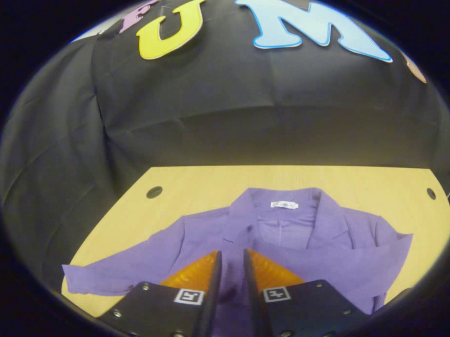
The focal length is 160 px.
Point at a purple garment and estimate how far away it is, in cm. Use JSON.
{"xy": [335, 243], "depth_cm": 17.7}
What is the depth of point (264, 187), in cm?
33.3
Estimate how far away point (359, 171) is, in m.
0.29
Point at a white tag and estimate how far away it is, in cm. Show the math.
Position in the image: (276, 204)
Edges: (270, 203), (298, 206)
Size in pixels = sqrt((298 - 270)^2 + (206 - 203)^2) = 28 px
Actual size: about 5.0 cm
Depth = focal length * actual size / size in pixels = 160 * 5.0 / 28 = 28.6 cm
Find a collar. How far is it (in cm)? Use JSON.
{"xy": [331, 223], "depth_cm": 20.2}
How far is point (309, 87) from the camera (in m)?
0.25
